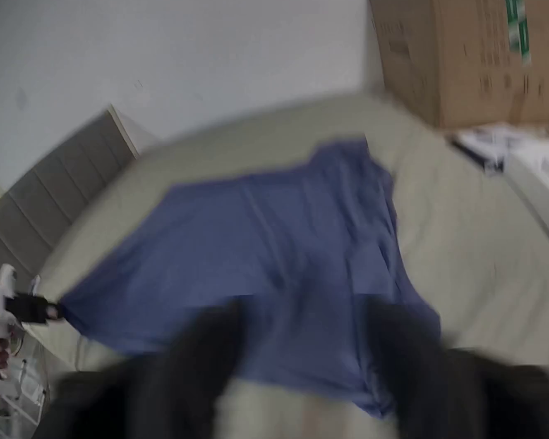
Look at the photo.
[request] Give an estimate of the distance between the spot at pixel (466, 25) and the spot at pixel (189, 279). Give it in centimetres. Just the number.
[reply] 79.0
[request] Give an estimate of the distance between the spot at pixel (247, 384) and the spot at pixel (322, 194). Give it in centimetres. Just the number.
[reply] 33.7
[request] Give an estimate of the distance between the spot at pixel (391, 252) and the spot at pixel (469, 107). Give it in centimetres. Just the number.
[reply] 48.9
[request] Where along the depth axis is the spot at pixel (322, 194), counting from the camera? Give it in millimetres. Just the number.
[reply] 433
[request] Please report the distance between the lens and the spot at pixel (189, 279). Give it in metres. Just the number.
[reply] 0.384
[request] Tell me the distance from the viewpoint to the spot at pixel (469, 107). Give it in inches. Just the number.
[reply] 16.3
